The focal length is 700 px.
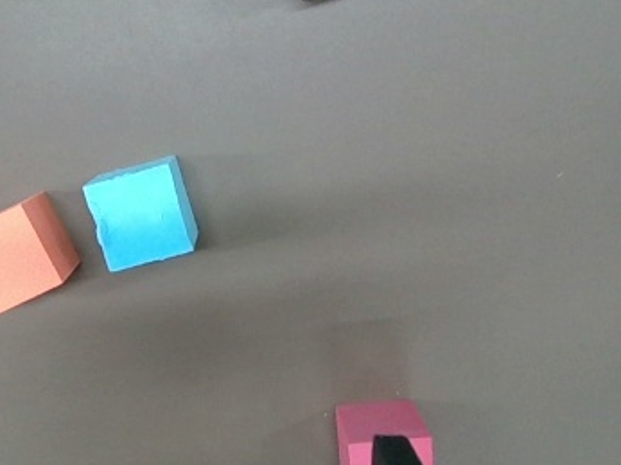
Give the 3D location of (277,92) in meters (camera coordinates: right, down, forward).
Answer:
(-0.024, -0.101, 0.496)

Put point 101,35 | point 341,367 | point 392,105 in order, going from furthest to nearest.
point 341,367, point 392,105, point 101,35

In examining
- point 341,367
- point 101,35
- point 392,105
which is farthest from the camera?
point 341,367

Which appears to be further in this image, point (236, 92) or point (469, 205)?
point (469, 205)

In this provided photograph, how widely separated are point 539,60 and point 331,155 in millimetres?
163

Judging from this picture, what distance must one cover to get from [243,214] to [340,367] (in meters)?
0.14

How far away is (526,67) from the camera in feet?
1.69

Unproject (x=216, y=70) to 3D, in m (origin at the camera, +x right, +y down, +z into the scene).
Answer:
(-0.067, -0.115, 0.487)

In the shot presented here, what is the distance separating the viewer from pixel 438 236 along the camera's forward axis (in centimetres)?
53.5

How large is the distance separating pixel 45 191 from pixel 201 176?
4.55 inches

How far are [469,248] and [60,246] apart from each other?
300 mm

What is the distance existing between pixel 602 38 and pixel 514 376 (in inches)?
10.18

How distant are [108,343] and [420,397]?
24.4 cm

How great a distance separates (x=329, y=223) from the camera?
523 mm

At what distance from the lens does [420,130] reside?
1.691 ft

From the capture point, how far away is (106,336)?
521 mm

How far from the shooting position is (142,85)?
483 millimetres

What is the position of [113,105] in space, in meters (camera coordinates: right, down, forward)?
(-0.141, -0.092, 0.483)

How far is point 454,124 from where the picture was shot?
1.699 ft

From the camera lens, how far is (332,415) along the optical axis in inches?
21.94

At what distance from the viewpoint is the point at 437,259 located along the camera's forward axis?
1.769ft

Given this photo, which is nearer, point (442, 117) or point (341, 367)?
point (442, 117)

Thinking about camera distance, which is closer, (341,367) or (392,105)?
(392,105)
